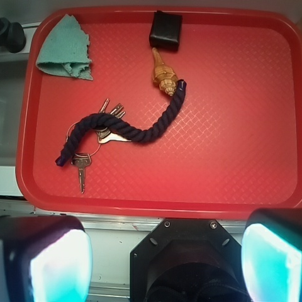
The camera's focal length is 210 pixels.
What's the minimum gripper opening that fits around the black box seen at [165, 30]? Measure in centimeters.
roughly 4.3 cm
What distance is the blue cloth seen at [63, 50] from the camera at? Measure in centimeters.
roughly 29.2 cm
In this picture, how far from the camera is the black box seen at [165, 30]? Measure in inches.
roughly 11.5 in
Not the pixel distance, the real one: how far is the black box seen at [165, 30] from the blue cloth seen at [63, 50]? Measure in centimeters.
roughly 15.1 cm
